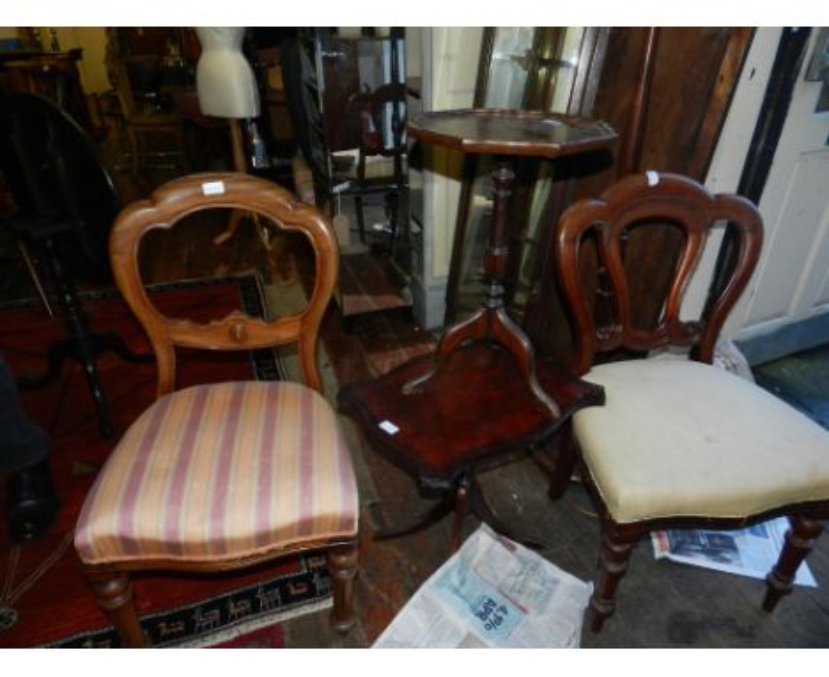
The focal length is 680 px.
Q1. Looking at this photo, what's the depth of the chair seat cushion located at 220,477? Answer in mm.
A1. 1098 millimetres

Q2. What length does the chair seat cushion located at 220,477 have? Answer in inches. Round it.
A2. 17 inches

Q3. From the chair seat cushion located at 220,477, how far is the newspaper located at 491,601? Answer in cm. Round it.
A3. 60 centimetres

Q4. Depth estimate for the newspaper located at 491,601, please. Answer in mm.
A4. 1344 millimetres

